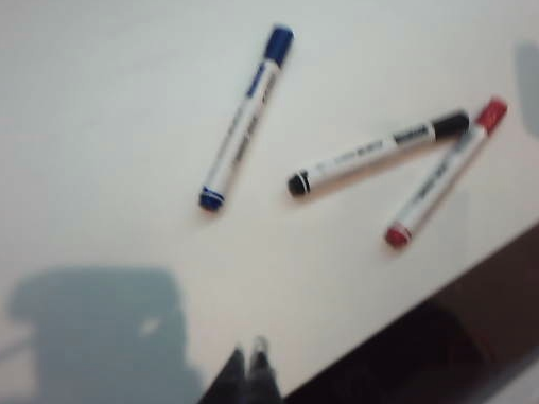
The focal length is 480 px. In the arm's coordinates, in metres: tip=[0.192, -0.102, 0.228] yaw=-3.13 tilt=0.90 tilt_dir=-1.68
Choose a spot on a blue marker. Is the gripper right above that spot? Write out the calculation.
Blue marker: pixel (246, 118)
Spot straight below the gripper: (223, 370)
Offset right in the image ≈ 0.003 m
Offset up in the image ≈ 0.156 m
Image right, in the arm's axes = (cos(yaw), sin(yaw)) = (cos(-3.13), sin(-3.13)) = (-1.000, -0.012)
Image up, in the arm's axes = (-sin(yaw), cos(yaw)) = (0.012, -1.000)
Move = offset right * image right + offset up * image up = 0.003 * (-1.000, -0.012) + 0.156 * (0.012, -1.000) = (-0.001, -0.156) m
New position = tip + move = (0.192, -0.102) + (-0.001, -0.156) = (0.191, -0.258) m
Distance to move = sqrt((-0.001)^2 + (-0.156)^2) = 0.156 m
Lined up (within 0.02 m)? 0.156 >= 0.02, so no
